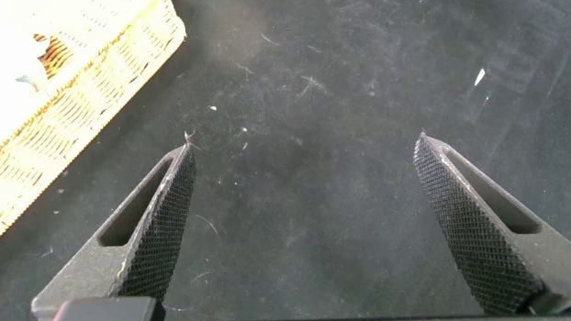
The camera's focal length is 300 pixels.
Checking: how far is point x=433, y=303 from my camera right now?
22 cm from the camera.
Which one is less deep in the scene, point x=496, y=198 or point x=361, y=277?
I'd say point x=496, y=198.
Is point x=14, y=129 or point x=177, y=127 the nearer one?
Point x=14, y=129.
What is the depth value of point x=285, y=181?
I'd say 25 cm.
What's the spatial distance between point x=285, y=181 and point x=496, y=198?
18 cm or so.
